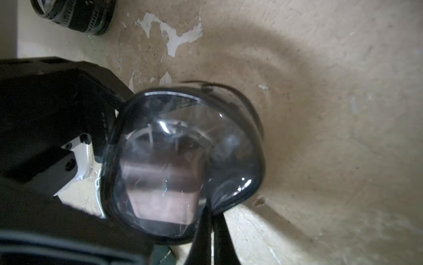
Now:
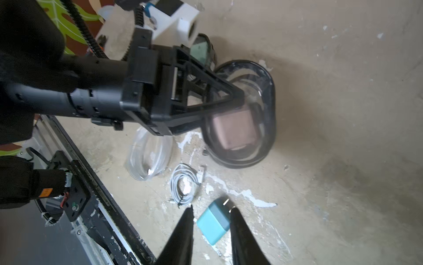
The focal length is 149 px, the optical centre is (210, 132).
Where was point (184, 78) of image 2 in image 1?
moved
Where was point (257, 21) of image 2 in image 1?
out of view
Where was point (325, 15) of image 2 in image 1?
out of view
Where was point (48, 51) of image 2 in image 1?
moved
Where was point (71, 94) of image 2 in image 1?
moved
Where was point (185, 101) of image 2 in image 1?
moved
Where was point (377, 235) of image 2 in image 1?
out of view
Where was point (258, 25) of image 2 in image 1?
out of view
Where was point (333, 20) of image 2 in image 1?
out of view
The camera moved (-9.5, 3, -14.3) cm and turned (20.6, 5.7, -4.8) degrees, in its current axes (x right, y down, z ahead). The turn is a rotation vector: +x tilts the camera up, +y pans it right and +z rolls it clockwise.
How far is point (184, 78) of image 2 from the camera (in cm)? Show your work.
Same point in image 1: it moved, so can't triangulate
Depth ≈ 13.7 cm
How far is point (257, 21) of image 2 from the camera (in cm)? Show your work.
Same point in image 1: out of view, so can't triangulate
Depth ≈ 29.4 cm
